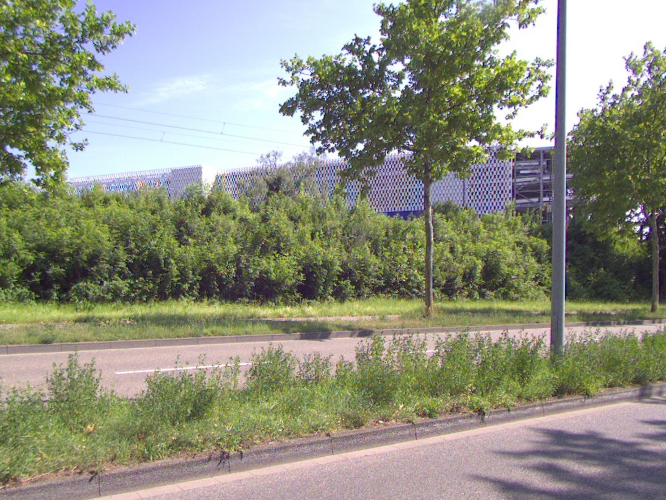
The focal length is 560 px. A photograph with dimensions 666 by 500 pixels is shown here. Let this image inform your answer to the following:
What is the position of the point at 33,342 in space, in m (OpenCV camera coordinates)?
(-5.94, 1.74, 10.38)

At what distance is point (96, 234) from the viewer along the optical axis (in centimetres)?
2458

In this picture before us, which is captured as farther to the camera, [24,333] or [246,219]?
[246,219]

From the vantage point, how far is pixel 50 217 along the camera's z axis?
1004 inches

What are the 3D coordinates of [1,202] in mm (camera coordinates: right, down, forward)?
(-16022, -2276, 25516)

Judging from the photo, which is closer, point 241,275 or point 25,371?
point 25,371

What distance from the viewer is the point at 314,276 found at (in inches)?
1144

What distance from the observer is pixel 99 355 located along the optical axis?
962 cm

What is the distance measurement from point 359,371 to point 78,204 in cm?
2686

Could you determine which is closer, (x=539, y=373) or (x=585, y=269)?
(x=539, y=373)

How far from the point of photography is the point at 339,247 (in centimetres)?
3213

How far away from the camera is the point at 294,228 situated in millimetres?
33620

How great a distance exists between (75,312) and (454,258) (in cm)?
2611

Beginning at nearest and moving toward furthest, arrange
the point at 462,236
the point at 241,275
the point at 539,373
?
the point at 539,373
the point at 241,275
the point at 462,236

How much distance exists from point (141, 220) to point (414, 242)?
17836mm

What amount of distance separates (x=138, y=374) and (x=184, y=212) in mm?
21472

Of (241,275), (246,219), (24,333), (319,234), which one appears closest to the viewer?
(24,333)

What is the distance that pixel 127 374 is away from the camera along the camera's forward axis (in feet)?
26.1

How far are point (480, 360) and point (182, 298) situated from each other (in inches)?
761

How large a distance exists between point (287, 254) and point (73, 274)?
34.0 feet

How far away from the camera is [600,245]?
53.5 metres

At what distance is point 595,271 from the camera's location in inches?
1818

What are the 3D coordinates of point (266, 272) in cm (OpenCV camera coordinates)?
(-334, 109, 2741)
